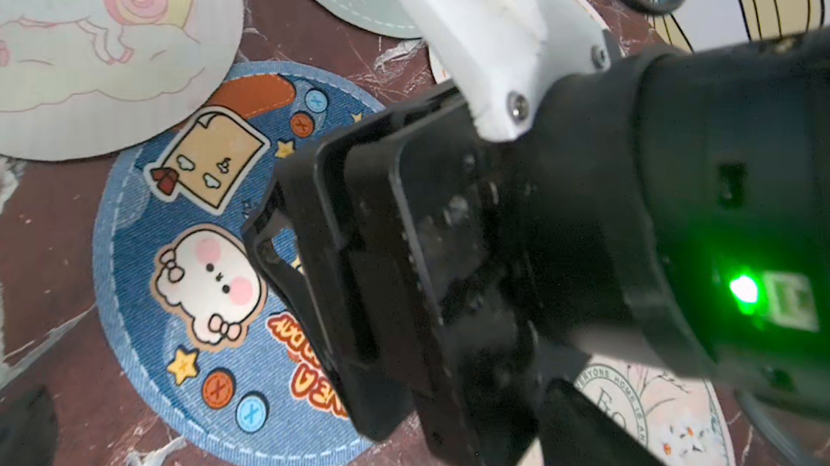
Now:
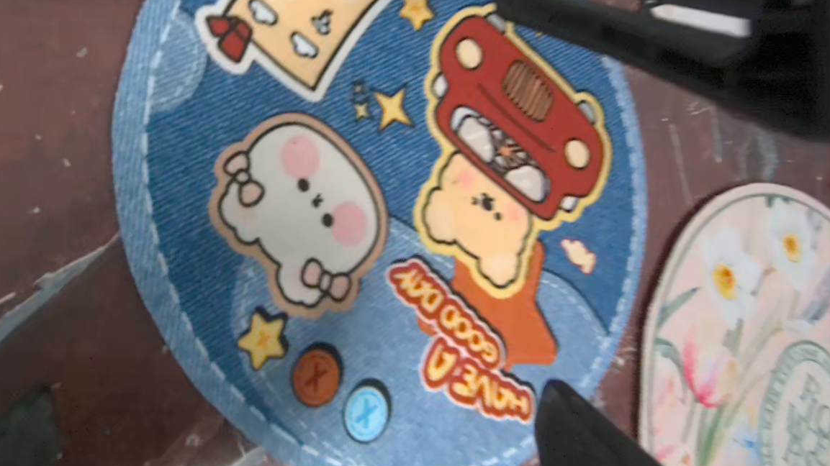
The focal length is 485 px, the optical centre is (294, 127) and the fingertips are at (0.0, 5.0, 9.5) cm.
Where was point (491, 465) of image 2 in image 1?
[341, 450]
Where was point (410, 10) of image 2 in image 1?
[282, 152]
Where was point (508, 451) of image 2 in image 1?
[354, 441]
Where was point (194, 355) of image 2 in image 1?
[139, 376]
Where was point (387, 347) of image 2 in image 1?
[266, 370]
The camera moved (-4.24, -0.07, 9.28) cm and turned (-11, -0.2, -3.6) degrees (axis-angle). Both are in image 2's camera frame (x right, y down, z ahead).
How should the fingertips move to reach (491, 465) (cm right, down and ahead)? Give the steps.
In image 1: (341, 450)
Lens distortion: small
Corrected for the turn = (341, 450) rotated by (11, 0.2, 3.6) degrees = (322, 332)
Parallax in x = 322 − 491 = -169 px
Pixels from centre = 322 − 294 = 28 px
Depth = (focal length × move right − pixels from centre × move ahead) / parallax = (485 × (-4.24) − 28 × 9.28) / (-169) = (-2056.4 − 259.84) / (-169) = -2316.24 / (-169) = 13.7 cm
Right of the camera ≈ 5.6 cm
Down from the camera ≈ 9.0 cm
From the fingertips = (right, down, depth) − fingertips = (5.6, 9.0, 13.7) − (0.0, 5.0, 9.5) = (5.6, 4.0, 4.2) cm
Between the fingers? no
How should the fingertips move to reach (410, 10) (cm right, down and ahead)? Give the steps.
In image 1: (282, 152)
Lens distortion: small
Corrected for the turn = (282, 152) rotated by (11, 0.2, 3.6) degrees = (285, 58)
Parallax in x = 285 − 410 = -125 px
Pixels from centre = 285 − 294 = -9 px
Depth = (focal length × move right − pixels from centre × move ahead) / parallax = (485 × (-4.24) − (-9) × 9.28) / (-125) = (-2056.4 − (-83.52)) / (-125) = -1972.88 / (-125) = 15.8 cm
Right of the camera ≈ 3.8 cm
Down from the camera ≈ -3.6 cm
From the fingertips = (right, down, depth) − fingertips = (3.8, -3.6, 15.8) − (0.0, 5.0, 9.5) = (3.8, -8.6, 6.3) cm
Between the fingers? no
